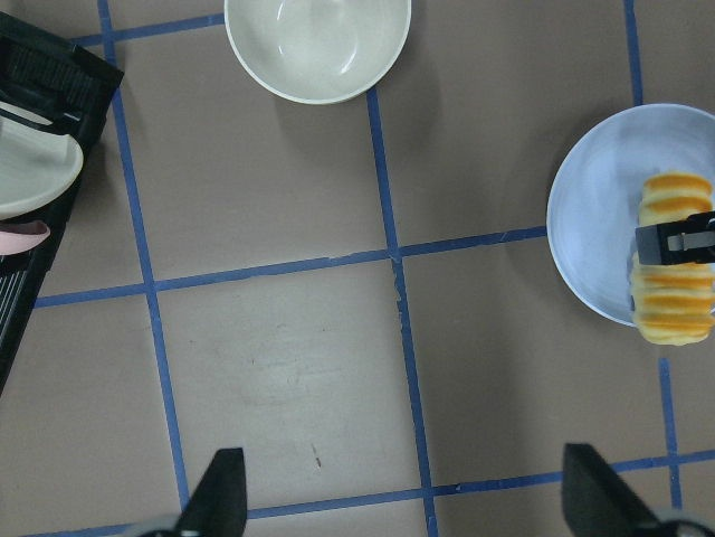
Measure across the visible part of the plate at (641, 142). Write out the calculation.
True size ≈ 18.5 cm
Opposite edges: (572, 289), (675, 104)
Size in pixels = sqrt((675 - 572)^2 + (289 - 104)^2) = 212 px
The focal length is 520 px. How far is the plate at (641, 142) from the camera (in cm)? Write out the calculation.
Depth = focal length * true size / size in pixels = 520 * 18.5 / 212 = 45.4 cm
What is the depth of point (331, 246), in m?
0.495
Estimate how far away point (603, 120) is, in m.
0.481
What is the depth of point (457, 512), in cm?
51.1
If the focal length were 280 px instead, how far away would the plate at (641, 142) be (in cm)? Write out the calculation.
Depth = focal length * true size / size in pixels = 280 * 18.5 / 212 = 24.4 cm
